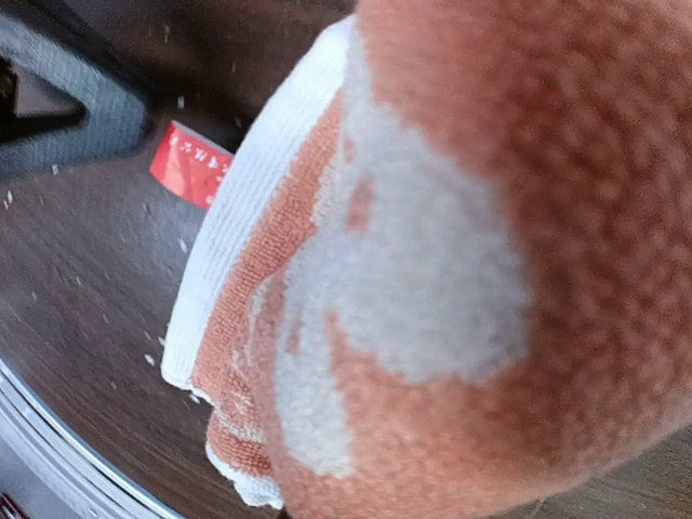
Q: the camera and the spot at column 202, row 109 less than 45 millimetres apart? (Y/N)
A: N.
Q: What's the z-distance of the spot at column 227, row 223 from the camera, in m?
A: Around 0.085 metres.
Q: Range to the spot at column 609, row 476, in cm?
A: It's 10.0 centimetres away.
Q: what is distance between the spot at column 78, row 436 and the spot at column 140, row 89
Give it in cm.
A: Close to 20.8 centimetres.
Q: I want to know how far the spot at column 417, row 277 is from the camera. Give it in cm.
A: 4.5 centimetres, roughly.
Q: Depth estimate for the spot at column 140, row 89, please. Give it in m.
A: 0.068 metres or so.
